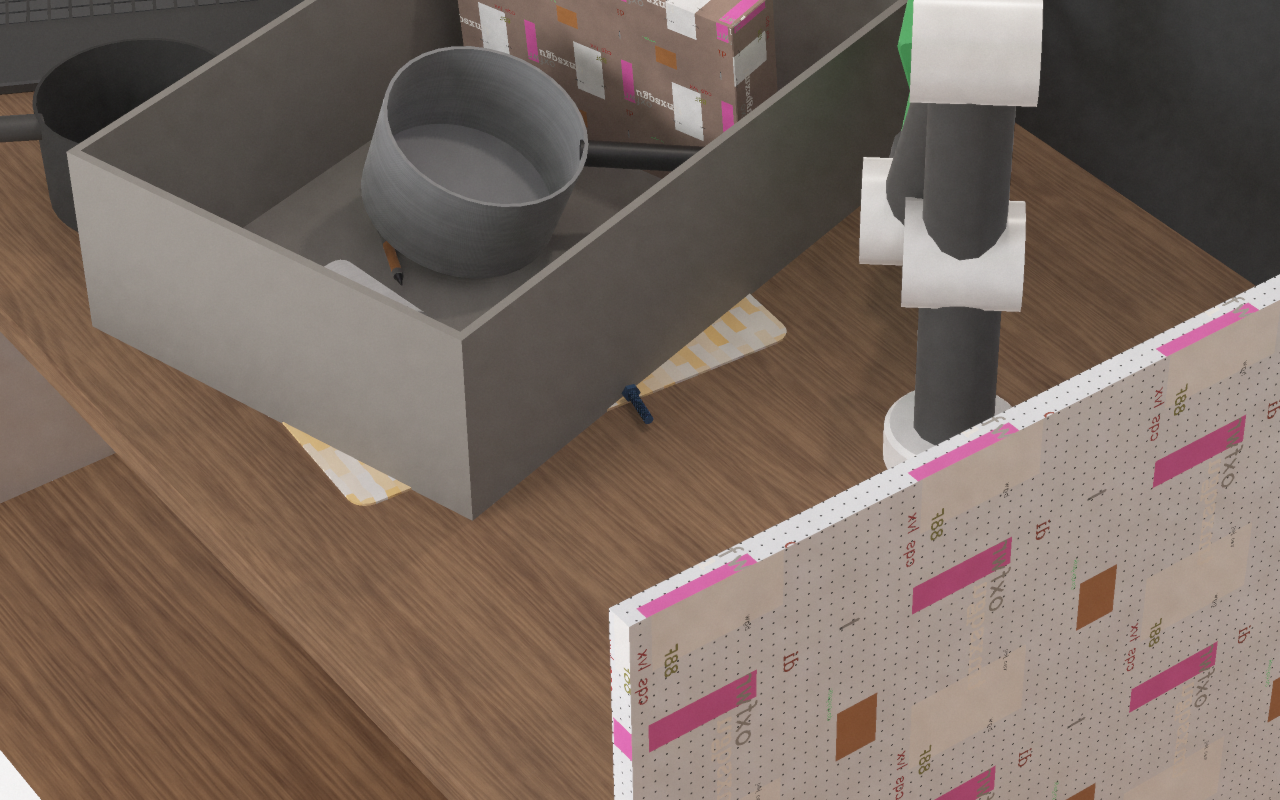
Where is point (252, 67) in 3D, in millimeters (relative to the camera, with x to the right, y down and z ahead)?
(-315, -270, 2722)

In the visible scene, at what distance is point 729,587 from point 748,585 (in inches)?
0.61

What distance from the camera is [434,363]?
2.430 m

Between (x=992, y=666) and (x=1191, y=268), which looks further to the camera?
(x=1191, y=268)

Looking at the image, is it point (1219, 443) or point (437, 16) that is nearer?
point (1219, 443)

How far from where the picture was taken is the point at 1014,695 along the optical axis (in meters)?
2.228

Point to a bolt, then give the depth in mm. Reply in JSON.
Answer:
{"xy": [637, 402], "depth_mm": 2590}

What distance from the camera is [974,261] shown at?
7.837ft

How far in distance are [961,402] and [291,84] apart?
25.94 inches

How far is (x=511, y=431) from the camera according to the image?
2497mm

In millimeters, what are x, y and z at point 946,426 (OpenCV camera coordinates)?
(228, 20, 2492)

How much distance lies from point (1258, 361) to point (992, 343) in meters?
0.296

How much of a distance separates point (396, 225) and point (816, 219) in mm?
346

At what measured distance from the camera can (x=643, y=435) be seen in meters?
2.577

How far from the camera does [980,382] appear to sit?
8.102 ft

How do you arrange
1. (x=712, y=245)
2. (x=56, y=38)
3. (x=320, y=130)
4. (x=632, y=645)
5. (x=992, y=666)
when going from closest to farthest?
(x=632, y=645)
(x=992, y=666)
(x=712, y=245)
(x=320, y=130)
(x=56, y=38)

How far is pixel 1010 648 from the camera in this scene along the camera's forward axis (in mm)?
2196

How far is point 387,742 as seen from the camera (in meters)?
3.445
